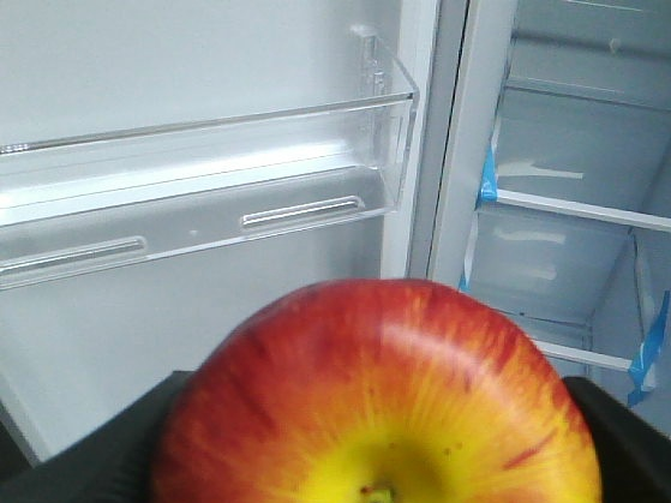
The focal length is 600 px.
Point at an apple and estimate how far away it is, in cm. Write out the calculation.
Position in the image: (377, 426)
Edge pixels: (163, 427), (586, 427)
Span in pixels = 586 - 163 = 423 px
Real span: about 6.4 cm
Distance from the camera = focal length * real span / span in pixels = 600 * 6.4 / 423 = 9.1 cm
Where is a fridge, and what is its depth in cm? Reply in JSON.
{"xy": [135, 173], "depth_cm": 36.0}
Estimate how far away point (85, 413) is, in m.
0.499
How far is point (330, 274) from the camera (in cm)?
50.9
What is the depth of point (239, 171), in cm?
38.1
